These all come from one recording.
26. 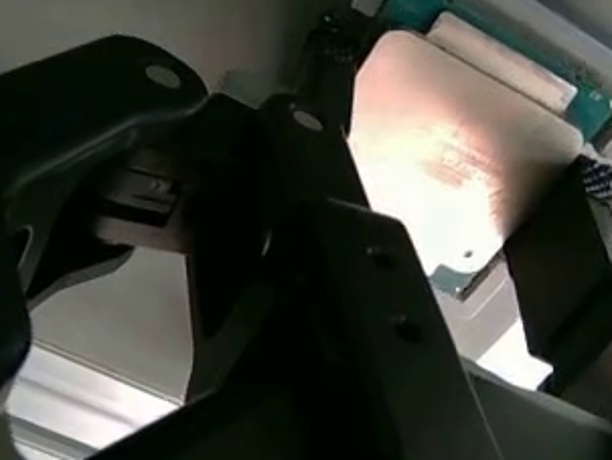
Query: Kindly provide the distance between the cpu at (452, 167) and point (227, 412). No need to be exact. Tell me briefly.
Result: About 81 millimeters apart.
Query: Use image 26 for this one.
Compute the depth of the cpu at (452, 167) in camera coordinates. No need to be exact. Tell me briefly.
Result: Roughly 142 millimeters.
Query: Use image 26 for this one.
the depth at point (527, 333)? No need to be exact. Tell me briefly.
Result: Estimated at 138 millimeters.
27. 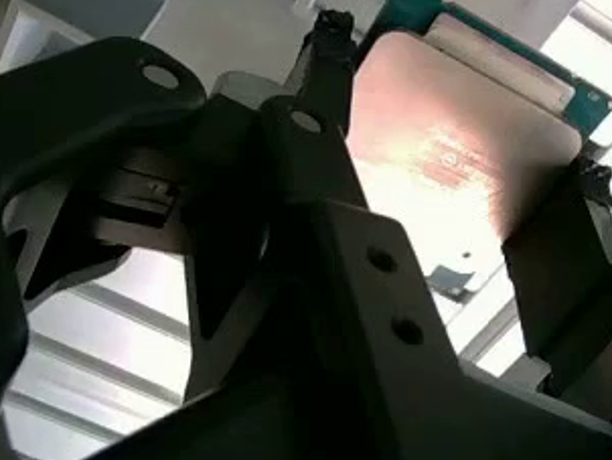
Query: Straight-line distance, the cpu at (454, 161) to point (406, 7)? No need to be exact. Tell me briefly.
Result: Roughly 29 millimeters in a straight line.
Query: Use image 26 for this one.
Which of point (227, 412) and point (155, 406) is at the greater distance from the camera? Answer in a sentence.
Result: Point (155, 406) is more distant.
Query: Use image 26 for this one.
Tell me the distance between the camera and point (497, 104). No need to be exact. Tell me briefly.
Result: Close to 134 millimeters.
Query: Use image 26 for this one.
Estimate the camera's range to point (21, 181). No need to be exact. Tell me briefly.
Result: 84 millimeters or so.
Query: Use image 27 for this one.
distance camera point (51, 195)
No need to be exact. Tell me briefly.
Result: 95 millimeters from the camera.
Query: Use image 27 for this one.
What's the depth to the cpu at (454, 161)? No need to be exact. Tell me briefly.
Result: 142 millimeters.
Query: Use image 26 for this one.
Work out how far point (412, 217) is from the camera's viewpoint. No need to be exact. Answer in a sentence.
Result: I'd estimate 150 millimeters.
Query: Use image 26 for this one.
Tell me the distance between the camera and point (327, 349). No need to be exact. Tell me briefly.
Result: 78 millimeters.
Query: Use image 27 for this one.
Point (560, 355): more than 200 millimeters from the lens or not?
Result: No.
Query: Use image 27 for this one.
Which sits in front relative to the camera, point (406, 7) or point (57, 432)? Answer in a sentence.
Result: Point (406, 7) is the nearer one.
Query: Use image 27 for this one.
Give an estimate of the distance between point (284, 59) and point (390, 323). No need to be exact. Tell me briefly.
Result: About 193 millimeters.
